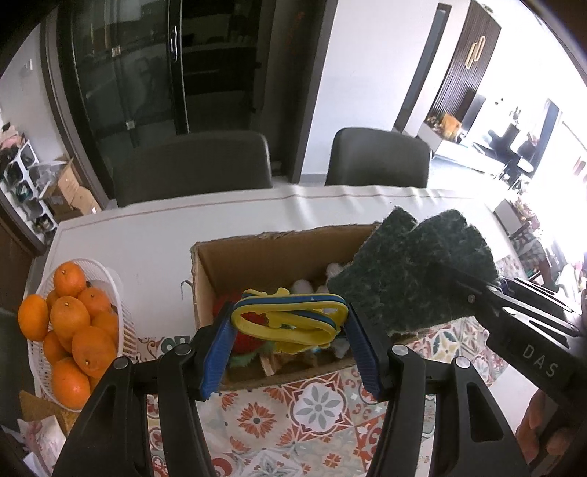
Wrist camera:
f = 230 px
The camera is separated from the spot at pixel (x=320, y=327) by 10.6 centimetres.
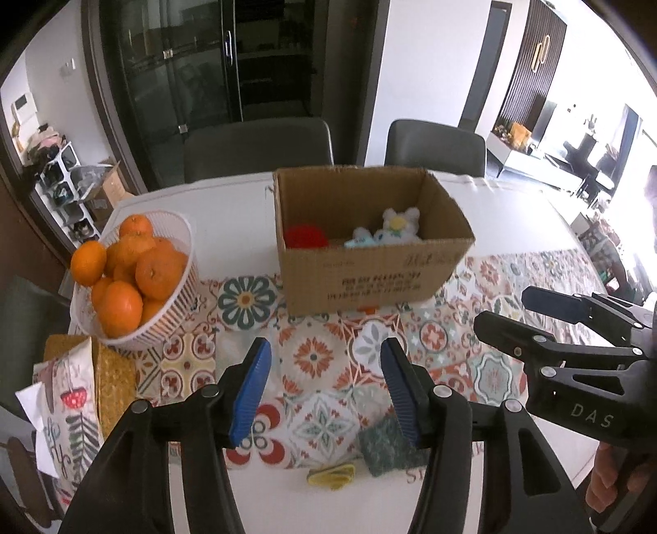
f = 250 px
The camera is separated from the spot at pixel (x=253, y=290) by 38.8 centimetres.
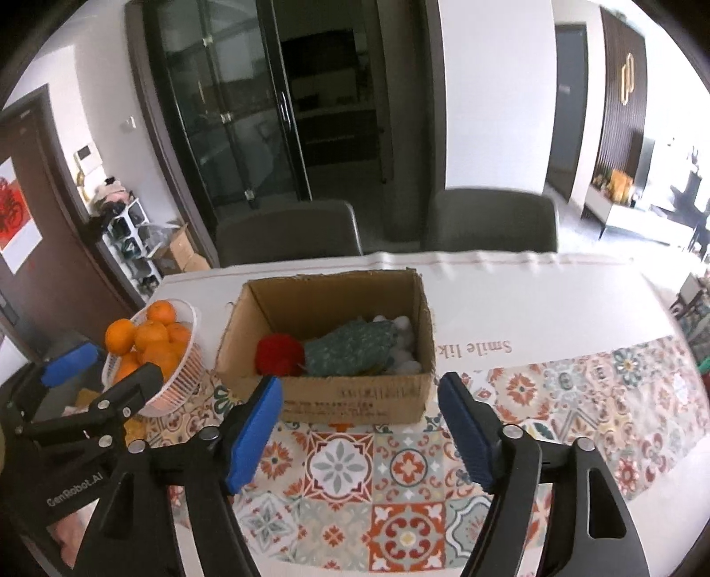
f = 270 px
The camera is separated from the spot at pixel (x=328, y=494) by 29.5 centimetres.
